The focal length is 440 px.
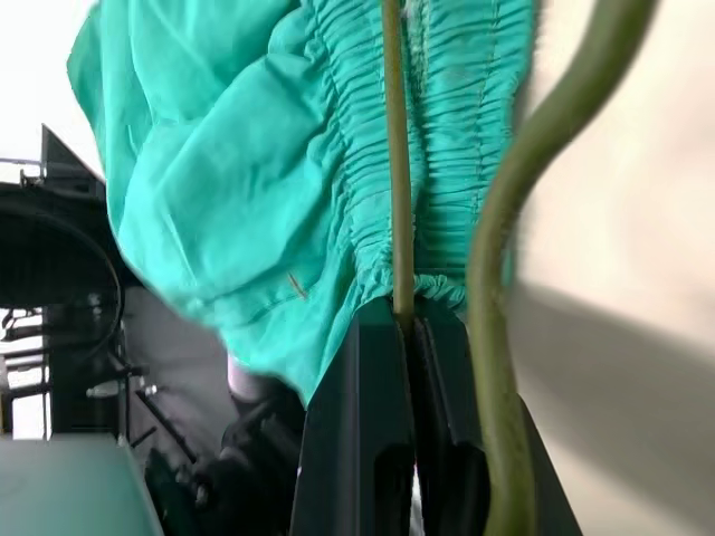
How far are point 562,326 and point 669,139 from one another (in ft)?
0.142

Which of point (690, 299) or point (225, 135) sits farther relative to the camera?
point (225, 135)

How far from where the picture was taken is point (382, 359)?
6.7cm

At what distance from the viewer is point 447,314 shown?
0.078m

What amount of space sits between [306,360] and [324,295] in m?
0.021

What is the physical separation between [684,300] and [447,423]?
5.8 cm

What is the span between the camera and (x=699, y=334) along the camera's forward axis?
0.083 metres

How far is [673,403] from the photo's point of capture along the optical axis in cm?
8.8

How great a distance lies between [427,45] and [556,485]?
0.283ft

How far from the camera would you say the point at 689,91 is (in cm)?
8.1

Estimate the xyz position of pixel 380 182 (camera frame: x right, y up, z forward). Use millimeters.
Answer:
(7, 20, 103)

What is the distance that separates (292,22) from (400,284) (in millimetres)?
74

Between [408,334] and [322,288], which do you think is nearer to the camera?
[408,334]

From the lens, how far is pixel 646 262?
3.45 inches

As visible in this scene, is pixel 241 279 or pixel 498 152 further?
pixel 241 279

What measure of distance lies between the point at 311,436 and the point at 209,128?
0.092m

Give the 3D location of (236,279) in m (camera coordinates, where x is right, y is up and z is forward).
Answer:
(-0.034, -0.004, 0.130)

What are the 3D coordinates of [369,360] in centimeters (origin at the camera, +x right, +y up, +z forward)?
(0.3, -1.4, 6.8)

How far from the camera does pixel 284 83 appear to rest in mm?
113

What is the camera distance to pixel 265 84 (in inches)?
4.48

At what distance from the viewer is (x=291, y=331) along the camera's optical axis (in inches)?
4.99
